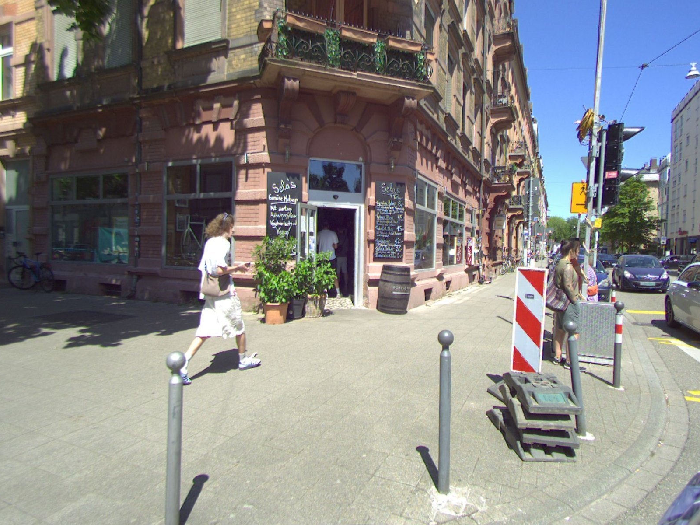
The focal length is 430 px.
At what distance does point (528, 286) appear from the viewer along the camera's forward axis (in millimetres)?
4245

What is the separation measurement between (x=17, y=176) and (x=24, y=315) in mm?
5925

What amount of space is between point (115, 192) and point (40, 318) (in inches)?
140

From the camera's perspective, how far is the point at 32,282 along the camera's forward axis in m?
11.5

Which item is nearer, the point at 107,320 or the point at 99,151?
the point at 107,320

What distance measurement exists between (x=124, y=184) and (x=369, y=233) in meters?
5.68

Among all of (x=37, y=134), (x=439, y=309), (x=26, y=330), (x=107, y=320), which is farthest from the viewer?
(x=37, y=134)

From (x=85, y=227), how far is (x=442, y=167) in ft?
32.8

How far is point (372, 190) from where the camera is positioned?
911cm

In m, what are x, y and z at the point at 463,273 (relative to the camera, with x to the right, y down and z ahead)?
(4.32, 0.39, 16.34)

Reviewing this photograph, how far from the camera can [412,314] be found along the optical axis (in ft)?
29.0

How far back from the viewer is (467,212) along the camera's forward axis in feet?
59.4

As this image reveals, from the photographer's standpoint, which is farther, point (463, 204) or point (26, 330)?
point (463, 204)

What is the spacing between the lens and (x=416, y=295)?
11362mm

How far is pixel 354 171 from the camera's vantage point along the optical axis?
9.27 m

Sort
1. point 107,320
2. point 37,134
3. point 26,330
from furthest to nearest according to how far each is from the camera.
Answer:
point 37,134
point 107,320
point 26,330

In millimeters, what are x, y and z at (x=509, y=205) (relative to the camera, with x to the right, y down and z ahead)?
(11019, -3784, 29652)

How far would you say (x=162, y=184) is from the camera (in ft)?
32.8

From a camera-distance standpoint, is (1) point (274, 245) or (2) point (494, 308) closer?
(1) point (274, 245)

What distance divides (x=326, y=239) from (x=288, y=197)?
1.85 m

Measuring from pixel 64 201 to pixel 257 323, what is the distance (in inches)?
284

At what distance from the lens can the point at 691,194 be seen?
4562 cm

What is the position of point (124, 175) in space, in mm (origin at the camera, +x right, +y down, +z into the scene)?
(-5074, -1890, 9940)
